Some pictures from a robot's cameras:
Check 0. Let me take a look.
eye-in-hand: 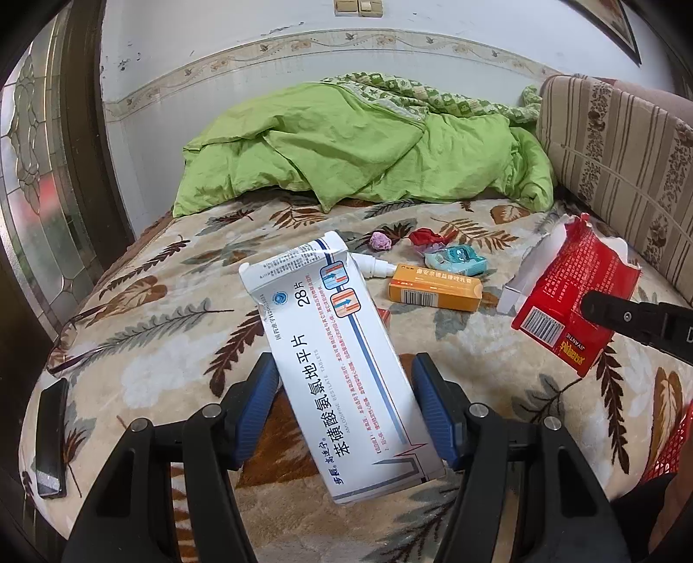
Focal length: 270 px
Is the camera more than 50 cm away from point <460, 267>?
no
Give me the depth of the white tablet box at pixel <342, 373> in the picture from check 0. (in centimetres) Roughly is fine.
approximately 10 cm
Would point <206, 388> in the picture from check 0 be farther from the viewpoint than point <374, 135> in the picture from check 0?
no
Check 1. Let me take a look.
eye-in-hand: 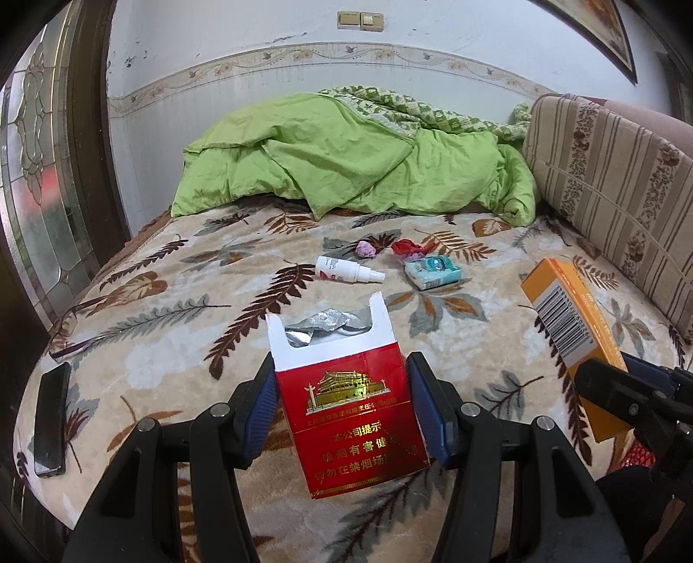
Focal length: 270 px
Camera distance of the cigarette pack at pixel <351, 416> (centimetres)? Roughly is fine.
approximately 10 cm
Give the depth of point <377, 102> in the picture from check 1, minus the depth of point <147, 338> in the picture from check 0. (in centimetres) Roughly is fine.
47 cm
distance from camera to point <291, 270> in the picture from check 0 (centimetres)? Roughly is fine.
approximately 11 cm
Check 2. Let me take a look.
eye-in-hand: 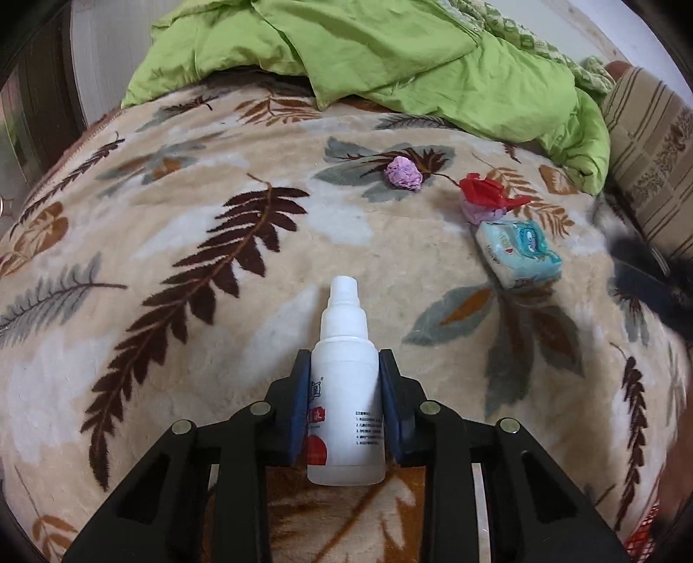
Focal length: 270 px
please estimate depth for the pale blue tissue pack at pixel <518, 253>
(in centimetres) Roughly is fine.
approximately 17 cm
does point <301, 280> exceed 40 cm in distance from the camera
no
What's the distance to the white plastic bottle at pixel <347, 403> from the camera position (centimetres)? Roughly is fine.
approximately 9 cm
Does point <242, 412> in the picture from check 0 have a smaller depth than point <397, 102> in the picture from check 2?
yes
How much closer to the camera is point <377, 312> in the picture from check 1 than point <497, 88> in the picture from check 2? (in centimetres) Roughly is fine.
21 cm
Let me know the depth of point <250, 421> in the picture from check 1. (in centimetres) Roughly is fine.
approximately 7 cm
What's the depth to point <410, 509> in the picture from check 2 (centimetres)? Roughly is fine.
approximately 9 cm
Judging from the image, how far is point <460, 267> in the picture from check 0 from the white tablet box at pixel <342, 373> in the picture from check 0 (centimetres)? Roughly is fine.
approximately 27 cm
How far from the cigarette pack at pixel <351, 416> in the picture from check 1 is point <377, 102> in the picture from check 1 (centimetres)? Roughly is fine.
approximately 93 cm
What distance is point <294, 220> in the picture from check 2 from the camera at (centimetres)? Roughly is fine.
approximately 18 cm
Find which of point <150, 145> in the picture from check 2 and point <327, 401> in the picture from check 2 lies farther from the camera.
point <150, 145> in the picture from check 2
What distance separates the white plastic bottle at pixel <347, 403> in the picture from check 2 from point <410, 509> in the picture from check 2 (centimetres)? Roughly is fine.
approximately 7 cm
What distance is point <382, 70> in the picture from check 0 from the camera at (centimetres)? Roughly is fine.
approximately 70 cm
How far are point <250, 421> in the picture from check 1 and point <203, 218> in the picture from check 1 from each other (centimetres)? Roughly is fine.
approximately 69 cm
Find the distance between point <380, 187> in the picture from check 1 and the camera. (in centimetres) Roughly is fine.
approximately 65 cm
